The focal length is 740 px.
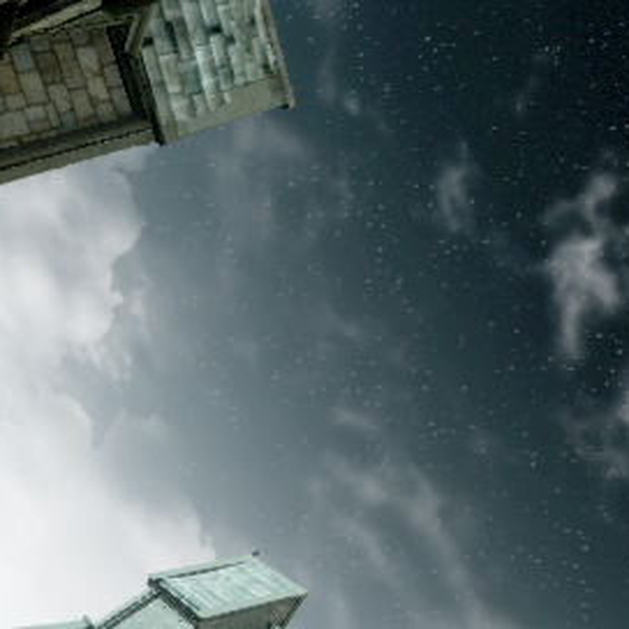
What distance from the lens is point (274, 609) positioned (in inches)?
1428

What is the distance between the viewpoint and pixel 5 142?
49.4 ft

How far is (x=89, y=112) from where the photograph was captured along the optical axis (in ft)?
52.5

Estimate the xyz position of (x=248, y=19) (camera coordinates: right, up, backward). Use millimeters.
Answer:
(-1561, 7176, -19755)

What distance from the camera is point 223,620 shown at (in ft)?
113

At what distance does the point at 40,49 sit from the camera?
15311 millimetres

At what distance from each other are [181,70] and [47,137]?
11.9ft

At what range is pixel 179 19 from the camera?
57.7 ft

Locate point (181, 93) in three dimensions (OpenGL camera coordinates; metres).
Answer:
(-2.89, 4.76, -17.51)

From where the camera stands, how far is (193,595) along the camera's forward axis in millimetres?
35945

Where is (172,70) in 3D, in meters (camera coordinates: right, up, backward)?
(-3.05, 5.18, -17.30)

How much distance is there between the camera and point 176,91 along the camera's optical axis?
17387mm

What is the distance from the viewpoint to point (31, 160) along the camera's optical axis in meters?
15.2
